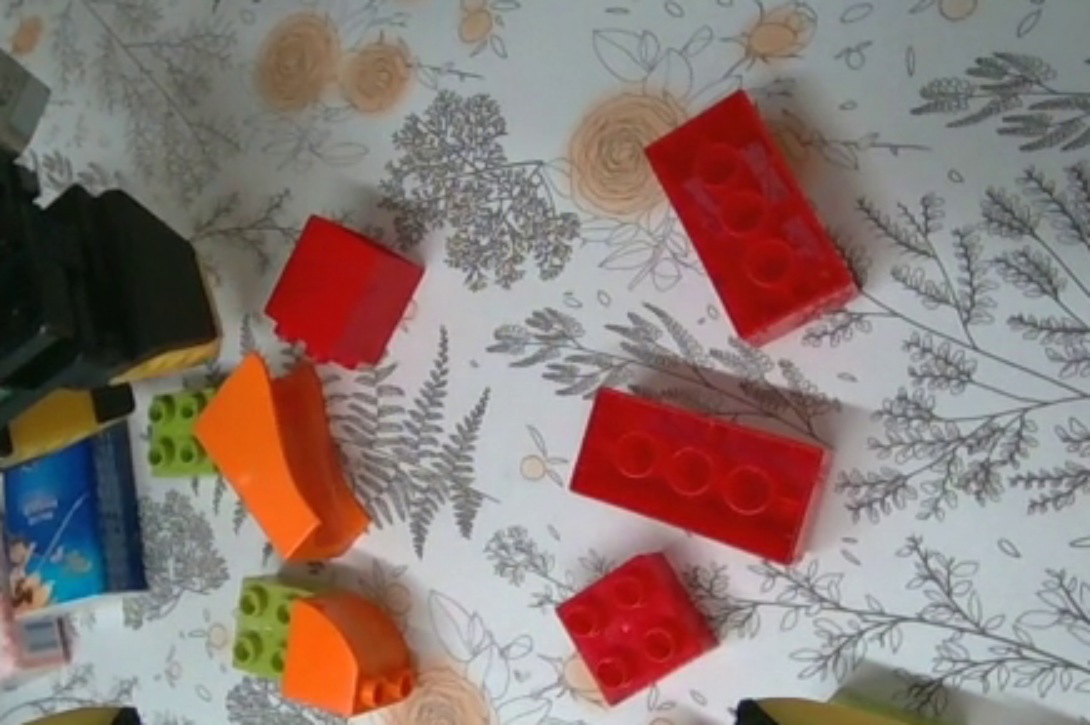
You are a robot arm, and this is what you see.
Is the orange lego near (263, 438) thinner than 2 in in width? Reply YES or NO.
YES

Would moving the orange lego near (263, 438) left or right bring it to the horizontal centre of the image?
right

